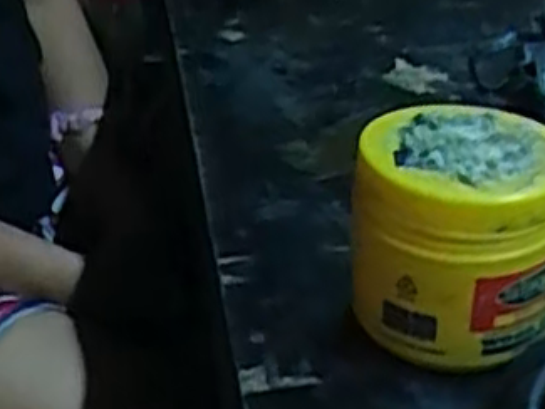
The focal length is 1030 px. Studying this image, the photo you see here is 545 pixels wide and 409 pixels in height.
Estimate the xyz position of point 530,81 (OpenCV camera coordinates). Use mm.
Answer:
(156, -74, 629)

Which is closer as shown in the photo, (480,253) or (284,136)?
(480,253)

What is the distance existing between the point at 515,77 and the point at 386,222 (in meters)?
0.26

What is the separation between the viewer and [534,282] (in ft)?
1.40

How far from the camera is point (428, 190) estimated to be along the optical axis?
0.41 meters

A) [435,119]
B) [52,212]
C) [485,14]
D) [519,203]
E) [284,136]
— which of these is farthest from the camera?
[52,212]

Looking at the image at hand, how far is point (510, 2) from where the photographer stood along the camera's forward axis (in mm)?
765

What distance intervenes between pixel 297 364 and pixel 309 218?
116 mm

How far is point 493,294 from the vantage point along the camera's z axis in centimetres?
42.3

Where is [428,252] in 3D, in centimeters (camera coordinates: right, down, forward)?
(6.2, 1.9, 41.2)

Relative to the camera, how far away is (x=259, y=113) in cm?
65.4

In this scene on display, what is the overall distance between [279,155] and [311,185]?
3.2 centimetres

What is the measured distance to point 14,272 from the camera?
0.74 metres

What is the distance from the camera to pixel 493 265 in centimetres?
41.7

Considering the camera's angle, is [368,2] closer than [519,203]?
No

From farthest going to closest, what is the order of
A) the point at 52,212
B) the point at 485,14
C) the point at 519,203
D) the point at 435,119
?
the point at 52,212 → the point at 485,14 → the point at 435,119 → the point at 519,203

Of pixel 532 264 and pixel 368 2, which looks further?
pixel 368 2

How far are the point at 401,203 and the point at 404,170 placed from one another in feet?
0.04

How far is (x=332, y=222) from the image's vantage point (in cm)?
55.4

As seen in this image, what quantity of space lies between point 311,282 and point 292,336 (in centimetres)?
4.3

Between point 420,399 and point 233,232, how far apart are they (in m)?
0.15

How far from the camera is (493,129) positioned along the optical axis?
0.44 meters

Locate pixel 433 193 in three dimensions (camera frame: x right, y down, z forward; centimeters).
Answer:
(6.3, -0.4, 40.7)
